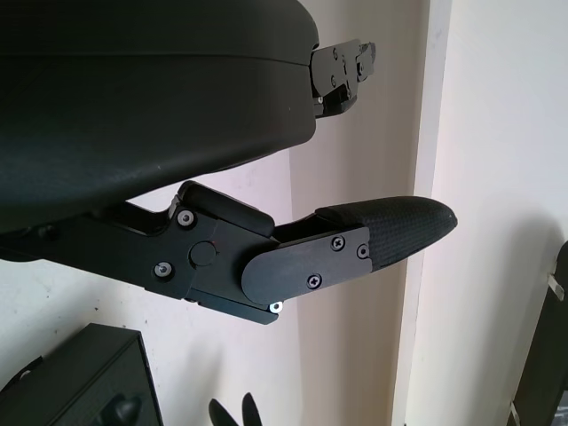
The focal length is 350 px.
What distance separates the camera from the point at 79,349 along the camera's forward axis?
147mm

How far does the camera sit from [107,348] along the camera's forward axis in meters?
0.147

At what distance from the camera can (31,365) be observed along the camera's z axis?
0.458 ft

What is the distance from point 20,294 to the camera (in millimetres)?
135

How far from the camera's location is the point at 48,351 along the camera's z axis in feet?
0.483

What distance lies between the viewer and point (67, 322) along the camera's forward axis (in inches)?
6.12

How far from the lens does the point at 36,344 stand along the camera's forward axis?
0.143 metres
